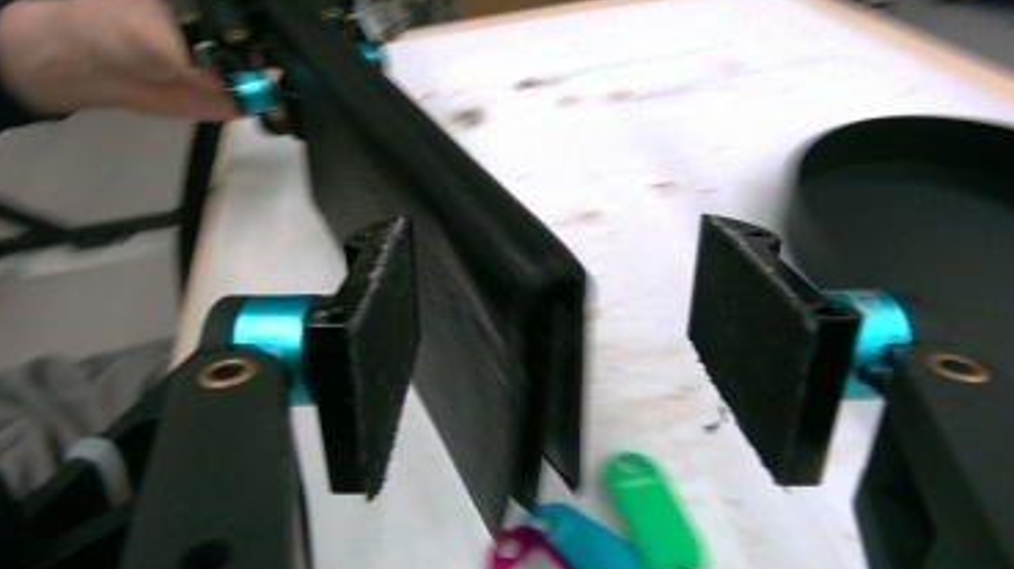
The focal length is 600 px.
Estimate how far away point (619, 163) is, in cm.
36.5
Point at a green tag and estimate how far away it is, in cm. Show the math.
Location: (663, 537)
Edges: (629, 535), (679, 506)
Apparent span = √((679 − 629)² + (535 − 506)²) = 58 px
True span ≈ 2.0 cm
Depth = focal length × true span ÷ apparent span = 600 × 2.0 ÷ 58 = 20.7 cm
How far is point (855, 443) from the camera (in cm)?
21.4
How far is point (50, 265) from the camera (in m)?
1.396
